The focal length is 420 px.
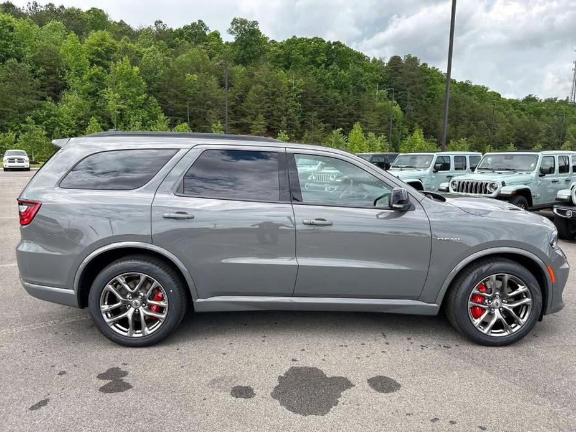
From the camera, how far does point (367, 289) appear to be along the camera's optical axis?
3574mm

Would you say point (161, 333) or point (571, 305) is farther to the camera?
point (571, 305)

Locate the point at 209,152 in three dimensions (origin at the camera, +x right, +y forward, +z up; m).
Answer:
(-0.68, 3.65, 0.54)

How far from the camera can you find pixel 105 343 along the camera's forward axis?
365 centimetres

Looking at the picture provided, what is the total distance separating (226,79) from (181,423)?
31817 millimetres

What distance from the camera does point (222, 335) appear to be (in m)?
3.82

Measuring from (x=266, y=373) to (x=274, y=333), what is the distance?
712mm

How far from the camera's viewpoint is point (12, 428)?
2484 mm

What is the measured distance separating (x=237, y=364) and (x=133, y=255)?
1.25 meters

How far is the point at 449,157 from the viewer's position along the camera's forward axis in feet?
47.6

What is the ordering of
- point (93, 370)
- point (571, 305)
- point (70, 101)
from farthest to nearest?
point (70, 101) → point (571, 305) → point (93, 370)

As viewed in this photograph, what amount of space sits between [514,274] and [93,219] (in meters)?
3.54

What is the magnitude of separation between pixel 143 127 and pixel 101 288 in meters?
69.4

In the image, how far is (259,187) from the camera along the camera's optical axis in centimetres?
359

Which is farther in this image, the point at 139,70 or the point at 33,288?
the point at 139,70

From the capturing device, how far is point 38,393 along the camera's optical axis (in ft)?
9.33

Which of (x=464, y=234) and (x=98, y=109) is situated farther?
(x=98, y=109)

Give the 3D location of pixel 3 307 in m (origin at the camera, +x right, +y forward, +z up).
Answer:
(-2.95, 4.40, -0.95)

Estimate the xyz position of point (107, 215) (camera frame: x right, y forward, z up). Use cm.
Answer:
(-147, 346, 0)

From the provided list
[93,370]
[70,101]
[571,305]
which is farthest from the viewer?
[70,101]

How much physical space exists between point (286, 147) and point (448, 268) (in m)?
1.73

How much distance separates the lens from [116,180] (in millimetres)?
3598

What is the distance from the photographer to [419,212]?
3570 mm
